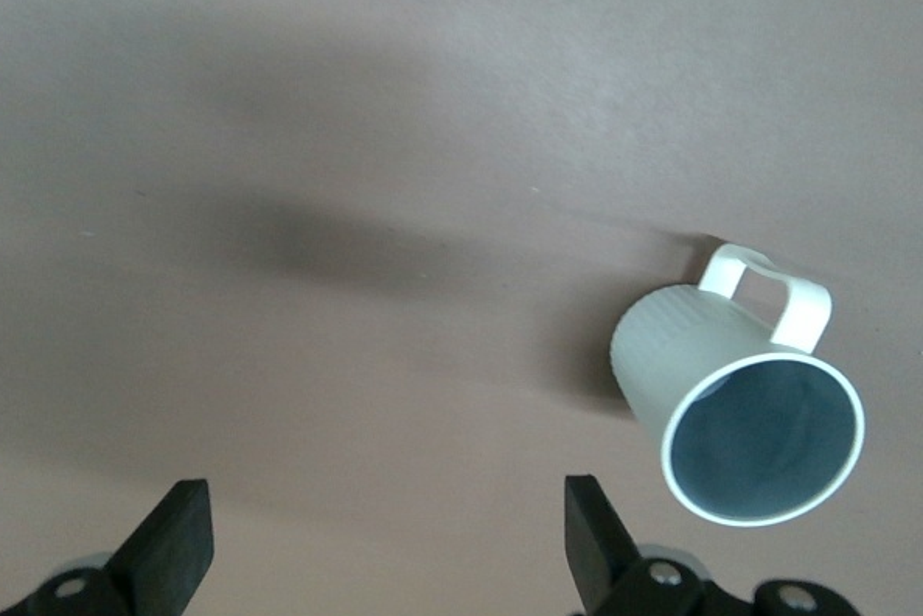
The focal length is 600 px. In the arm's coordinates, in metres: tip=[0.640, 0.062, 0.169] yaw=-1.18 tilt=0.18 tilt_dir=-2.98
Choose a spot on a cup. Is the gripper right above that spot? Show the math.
Cup: at (738, 413)
Spot straight below the gripper: (419, 285)
Gap right in the image ≈ 0.166 m
Gap up in the image ≈ -0.059 m
Image right, in the arm's axes = (cos(yaw), sin(yaw)) = (cos(-1.18), sin(-1.18)) = (0.381, -0.925)
Image up, in the arm's axes = (-sin(yaw), cos(yaw)) = (0.925, 0.381)
Move = gap right * image right + gap up * image up = 0.166 * (0.381, -0.925) + (-0.059) * (0.925, 0.381) = (0.009, -0.176) m
Target = tip + move = (0.640, 0.062) + (0.009, -0.176) = (0.649, -0.114) m
Length of the move = sqrt(0.009^2 + (-0.176)^2) = 0.176 m
Lined up (within 0.02 m)? 0.176 >= 0.02, so no
